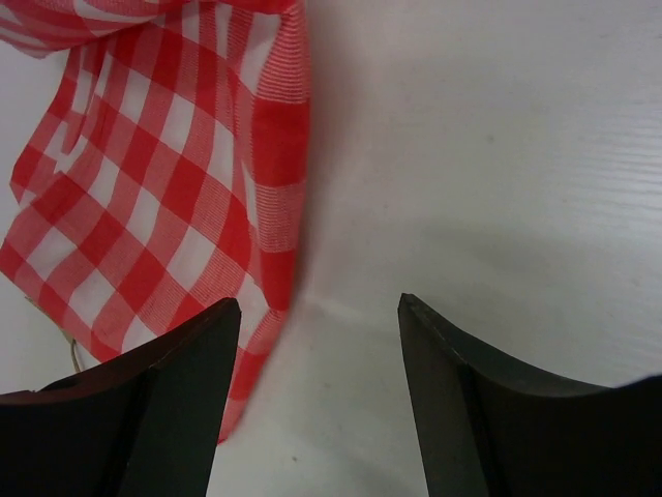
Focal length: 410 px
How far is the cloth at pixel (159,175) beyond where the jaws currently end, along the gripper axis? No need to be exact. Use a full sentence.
Measured along the approach axis, the fingertips are short of the cloth at pixel (159,175) by 5 in.
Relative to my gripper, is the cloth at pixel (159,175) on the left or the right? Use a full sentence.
Horizontally, the cloth at pixel (159,175) is offset from the gripper to the left.
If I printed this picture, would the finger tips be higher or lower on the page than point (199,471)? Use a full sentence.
In the picture, the finger tips appear higher than point (199,471).
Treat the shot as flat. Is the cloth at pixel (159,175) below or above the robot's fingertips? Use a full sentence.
In the shot, the cloth at pixel (159,175) is above the robot's fingertips.
